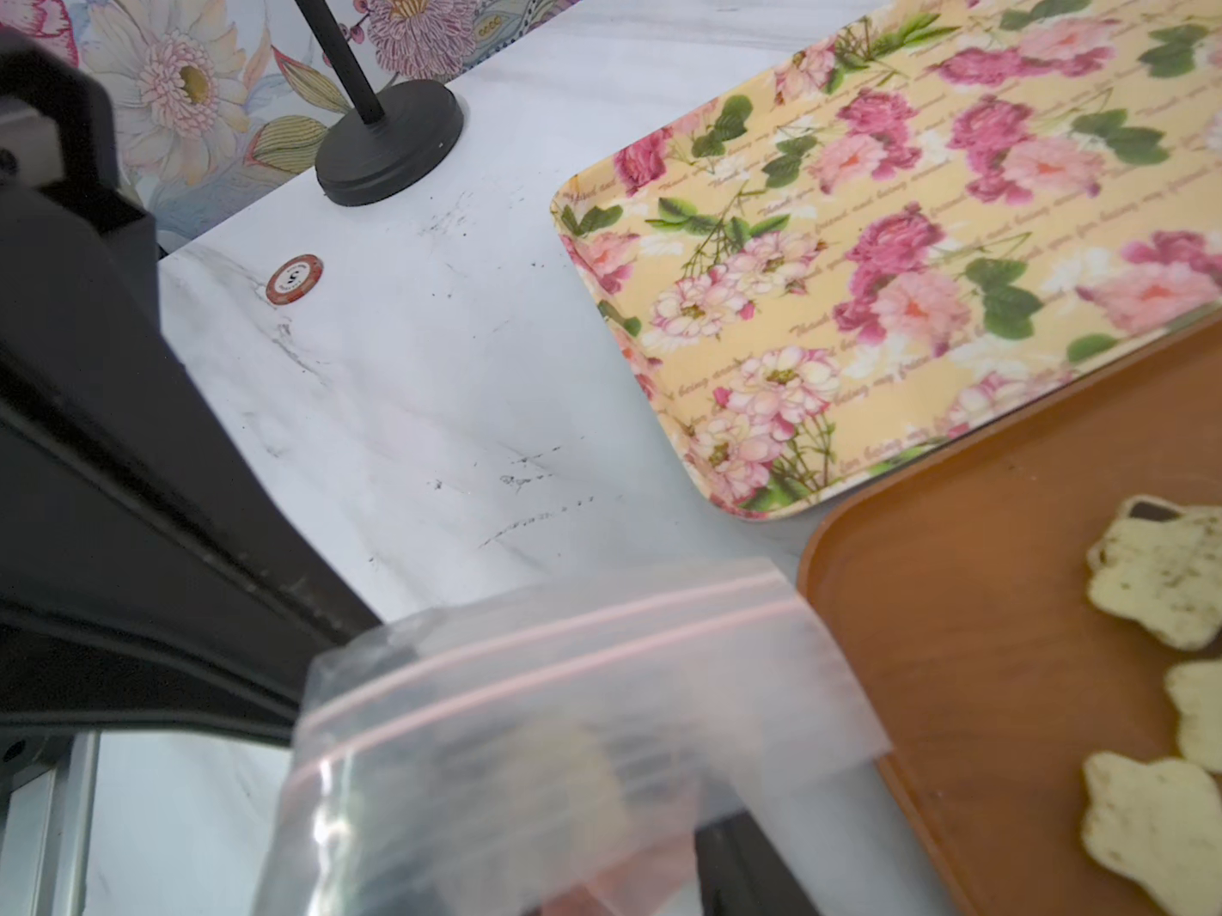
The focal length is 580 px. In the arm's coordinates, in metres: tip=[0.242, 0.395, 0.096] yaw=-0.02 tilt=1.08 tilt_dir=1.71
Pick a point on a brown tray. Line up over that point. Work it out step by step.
Brown tray: pixel (1007, 624)
Where the gripper would land: (665, 857)
Error right in the picture: about 0.100 m
Error up in the picture: about 0.051 m
Picture right, in the arm's axes = (cos(yaw), sin(yaw)) = (cos(-0.02), sin(-0.02)) = (1.000, -0.020)
Picture up, in the arm's axes = (-sin(yaw), cos(yaw)) = (0.020, 1.000)
Move = error right * picture right + error up * picture up = 0.100 * (1.000, -0.020) + 0.051 * (0.020, 1.000) = (0.101, 0.049) m
New position = tip + move = (0.242, 0.395) + (0.101, 0.049) = (0.343, 0.444) m
Length of the move = sqrt(0.101^2 + 0.049^2) = 0.112 m
Lined up already (within 0.02 m)? 0.112 >= 0.02, so no
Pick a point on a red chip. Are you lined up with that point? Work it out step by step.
Red chip: pixel (297, 276)
Where the gripper would land: (665, 857)
Error right in the picture: about -0.213 m
Error up in the picture: about 0.302 m
Picture right, in the arm's axes = (cos(yaw), sin(yaw)) = (cos(-0.02), sin(-0.02)) = (1.000, -0.020)
Picture up, in the arm's axes = (-sin(yaw), cos(yaw)) = (0.020, 1.000)
Move = error right * picture right + error up * picture up = -0.213 * (1.000, -0.020) + 0.302 * (0.020, 1.000) = (-0.207, 0.306) m
New position = tip + move = (0.242, 0.395) + (-0.207, 0.306) = (0.035, 0.701) m
Length of the move = sqrt((-0.207)^2 + 0.306^2) = 0.369 m
Lined up (within 0.02 m)? 0.369 >= 0.02, so no
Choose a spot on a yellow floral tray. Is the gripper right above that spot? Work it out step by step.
Yellow floral tray: pixel (1002, 186)
Where the gripper would land: (665, 857)
Error right in the picture: about 0.154 m
Error up in the picture: about 0.212 m
Picture right, in the arm's axes = (cos(yaw), sin(yaw)) = (cos(-0.02), sin(-0.02)) = (1.000, -0.020)
Picture up, in the arm's axes = (-sin(yaw), cos(yaw)) = (0.020, 1.000)
Move = error right * picture right + error up * picture up = 0.154 * (1.000, -0.020) + 0.212 * (0.020, 1.000) = (0.158, 0.209) m
New position = tip + move = (0.242, 0.395) + (0.158, 0.209) = (0.400, 0.604) m
Length of the move = sqrt(0.158^2 + 0.209^2) = 0.262 m
Lined up (within 0.02 m)? 0.262 >= 0.02, so no
